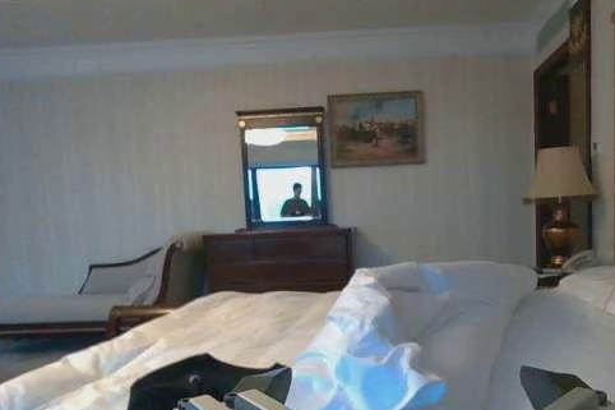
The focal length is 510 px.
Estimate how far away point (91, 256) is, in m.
4.38
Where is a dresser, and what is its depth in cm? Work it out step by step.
Pixel: (308, 258)
Endpoints: (207, 259), (352, 259)
Span in pixels = 352 − 207 = 145 px
Physical span ≈ 112.5 cm
Distance from the camera = focal length × physical span / span in pixels = 510 × 112.5 / 145 = 395.7 cm
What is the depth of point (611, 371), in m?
1.23
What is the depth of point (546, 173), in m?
2.94
